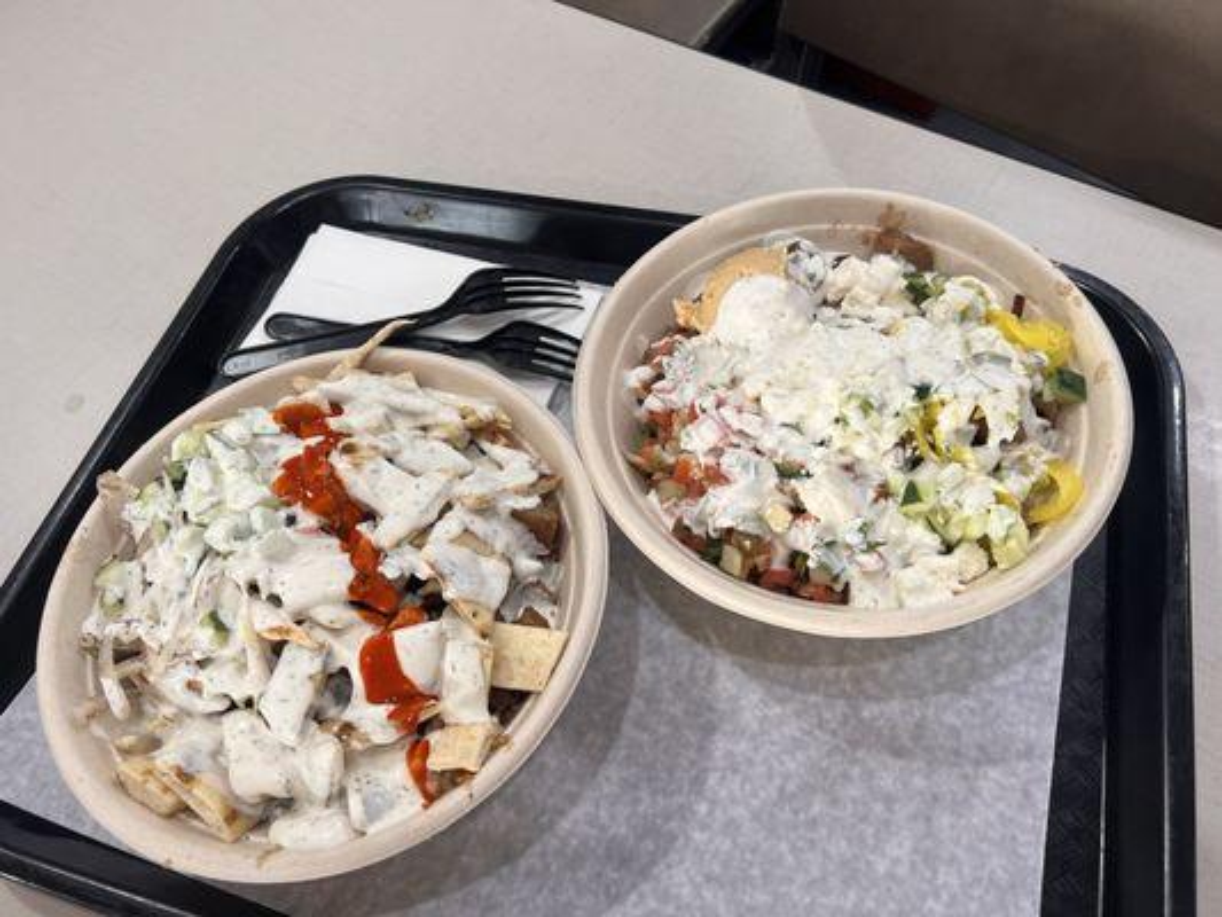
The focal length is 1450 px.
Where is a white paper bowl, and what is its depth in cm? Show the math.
Position in the image: (381, 844)
Endpoints: (69, 785), (588, 482)
Size in the image = sqrt((588 - 69)^2 + (785 - 482)^2) = 601 px
Physical size ≈ 21.3 cm
Distance from the camera = focal length * physical size / size in the image = 1450 * 21.3 / 601 = 51.4 cm
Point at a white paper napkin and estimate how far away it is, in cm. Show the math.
Position in the image: (400, 290)
Endpoints: (290, 271), (583, 331)
Size in the image = sqrt((583 - 290)^2 + (331 - 271)^2) = 299 px
Physical size ≈ 13.7 cm
Distance from the camera = focal length * physical size / size in the image = 1450 * 13.7 / 299 = 66.4 cm
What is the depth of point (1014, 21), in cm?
78.2
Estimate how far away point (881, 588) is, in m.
0.52
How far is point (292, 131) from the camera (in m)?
0.79
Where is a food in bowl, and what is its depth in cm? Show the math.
Position in the image: (324, 608)
Endpoints: (122, 782), (526, 443)
Size in the image = sqrt((526 - 122)^2 + (782 - 443)^2) = 527 px
Physical size ≈ 18.7 cm
Distance from the camera = focal length * physical size / size in the image = 1450 * 18.7 / 527 = 51.5 cm
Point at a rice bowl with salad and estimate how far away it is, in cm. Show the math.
Position in the image: (854, 425)
Endpoints: (633, 397), (1064, 443)
Size in the image = sqrt((1064 - 633)^2 + (443 - 397)^2) = 433 px
Physical size ≈ 16.3 cm
Distance from the camera = focal length * physical size / size in the image = 1450 * 16.3 / 433 = 54.6 cm
